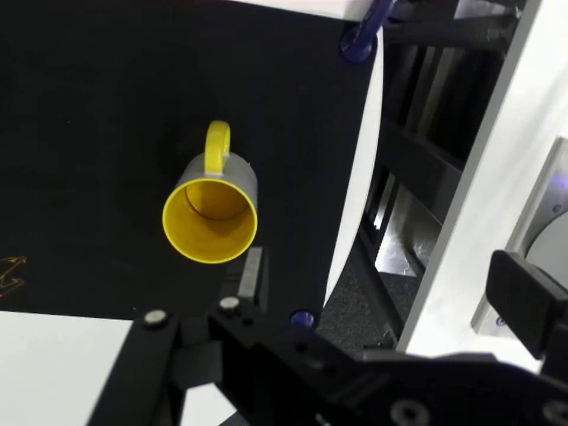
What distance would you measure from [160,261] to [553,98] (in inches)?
18.09

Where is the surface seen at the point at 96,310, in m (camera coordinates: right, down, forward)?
(-0.229, 0.119, 0.503)

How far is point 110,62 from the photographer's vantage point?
1.284 feet

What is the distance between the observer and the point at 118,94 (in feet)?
1.32

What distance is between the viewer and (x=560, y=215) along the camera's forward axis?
1.450ft

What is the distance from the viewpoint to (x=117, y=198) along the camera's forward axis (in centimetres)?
44.6

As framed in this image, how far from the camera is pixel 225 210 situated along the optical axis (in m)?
0.45

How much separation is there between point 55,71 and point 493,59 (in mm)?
747

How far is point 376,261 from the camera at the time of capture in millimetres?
974

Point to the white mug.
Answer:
(213, 203)

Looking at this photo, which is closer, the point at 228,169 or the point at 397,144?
the point at 228,169

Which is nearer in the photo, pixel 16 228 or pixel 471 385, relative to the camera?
pixel 471 385

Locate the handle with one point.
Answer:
(215, 148)

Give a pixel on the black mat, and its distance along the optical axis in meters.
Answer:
(73,148), 0.421 meters

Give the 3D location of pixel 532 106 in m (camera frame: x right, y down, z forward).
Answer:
(0.252, -0.108, 0.403)

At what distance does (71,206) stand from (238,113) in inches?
8.20

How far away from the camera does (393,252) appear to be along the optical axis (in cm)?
97.5

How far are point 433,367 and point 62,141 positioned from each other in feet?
1.42

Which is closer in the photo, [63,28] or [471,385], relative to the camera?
[471,385]

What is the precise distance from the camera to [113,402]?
0.08 m
